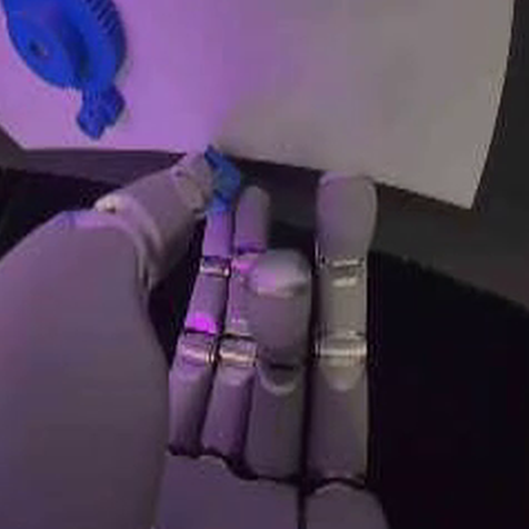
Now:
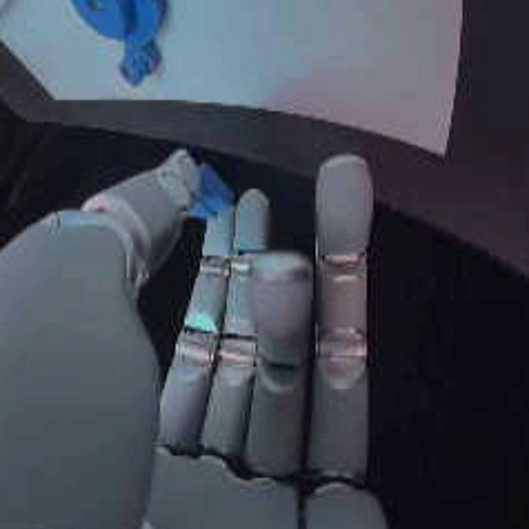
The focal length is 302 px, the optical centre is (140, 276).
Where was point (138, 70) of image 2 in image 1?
[98, 121]
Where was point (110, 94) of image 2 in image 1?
[76, 144]
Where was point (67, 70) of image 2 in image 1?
[28, 120]
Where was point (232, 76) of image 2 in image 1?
[207, 123]
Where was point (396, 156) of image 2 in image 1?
[406, 208]
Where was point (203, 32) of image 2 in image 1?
[170, 73]
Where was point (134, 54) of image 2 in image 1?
[92, 103]
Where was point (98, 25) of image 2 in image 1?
[46, 73]
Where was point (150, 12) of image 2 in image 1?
[103, 54]
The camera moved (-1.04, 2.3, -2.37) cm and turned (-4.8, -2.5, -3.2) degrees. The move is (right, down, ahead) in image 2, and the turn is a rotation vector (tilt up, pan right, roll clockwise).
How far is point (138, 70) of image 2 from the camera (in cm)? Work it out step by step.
Same point in image 1: (98, 121)
Lens distortion: too large to triangulate
Depth by eye ≈ 16.4 cm
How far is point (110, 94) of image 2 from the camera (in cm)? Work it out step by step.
Same point in image 1: (76, 144)
Lens distortion: too large to triangulate
Depth by eye ≈ 25.8 cm
